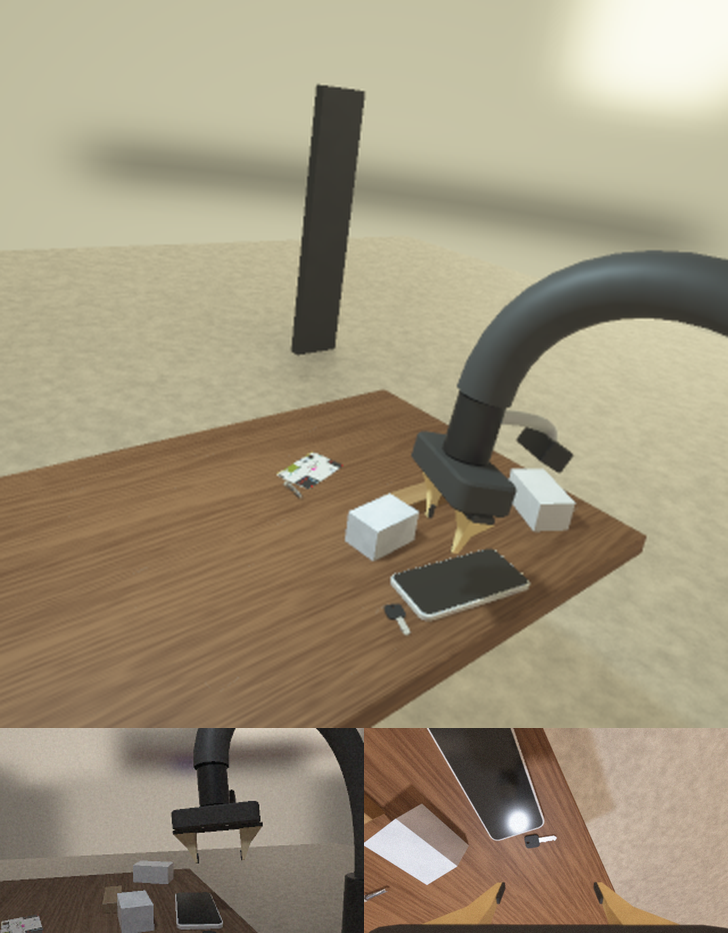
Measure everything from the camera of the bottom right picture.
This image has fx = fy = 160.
Question: In terms of depth, which comes first from the camera: the key @ x=537, y=840 or the block @ x=419, y=844?
Answer: The block

Question: How far is the bolt @ x=376, y=894 from where the picture was taken?
Answer: Approximately 0.221 m

Question: Compare the depth of the phone @ x=491, y=777 and the surface at x=571, y=804; which is closer to the camera?
Answer: The phone @ x=491, y=777

Question: Give me the depth of the surface at x=464, y=776.
Answer: Approximately 0.156 m

Question: Am I right that the surface at x=511, y=894 is closer to the camera than the surface at x=540, y=738, or not?
Answer: No

Question: Report the depth value at the surface at x=687, y=892.
Answer: Approximately 1.648 m

